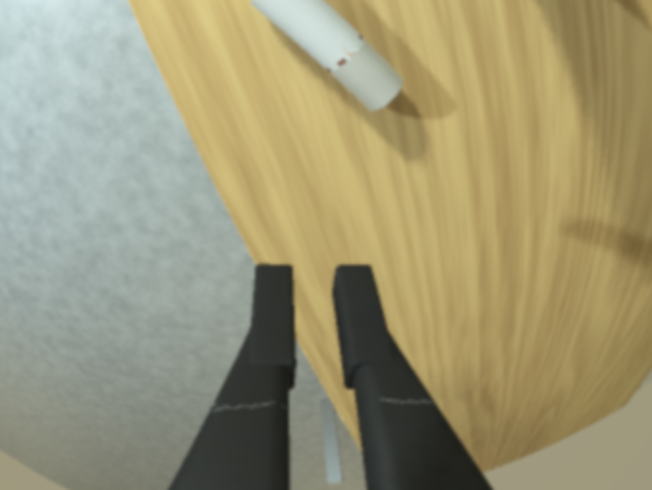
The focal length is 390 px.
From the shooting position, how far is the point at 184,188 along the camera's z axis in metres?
1.143

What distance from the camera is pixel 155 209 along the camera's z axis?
3.862ft

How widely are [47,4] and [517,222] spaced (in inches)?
47.16

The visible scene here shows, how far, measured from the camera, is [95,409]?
203.3 cm

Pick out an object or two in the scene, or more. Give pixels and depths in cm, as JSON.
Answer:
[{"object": "battery", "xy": [328, 39], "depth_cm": 13.3}]

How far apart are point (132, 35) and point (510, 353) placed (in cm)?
107.6

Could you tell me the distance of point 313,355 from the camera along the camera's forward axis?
0.290 meters

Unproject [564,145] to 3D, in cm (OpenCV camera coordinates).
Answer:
(14.8, -5.5, 20.1)

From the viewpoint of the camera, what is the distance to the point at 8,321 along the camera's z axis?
147.6cm

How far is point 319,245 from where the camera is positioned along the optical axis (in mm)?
222

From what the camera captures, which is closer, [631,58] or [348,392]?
[631,58]

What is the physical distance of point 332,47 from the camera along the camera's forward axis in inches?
5.34

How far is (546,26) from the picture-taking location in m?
0.155

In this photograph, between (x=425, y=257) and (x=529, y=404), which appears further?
(x=529, y=404)

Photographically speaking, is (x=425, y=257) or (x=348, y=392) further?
(x=348, y=392)

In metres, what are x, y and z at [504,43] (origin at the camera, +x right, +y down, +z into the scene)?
(0.092, -0.096, 0.160)

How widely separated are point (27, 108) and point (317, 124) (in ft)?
3.985
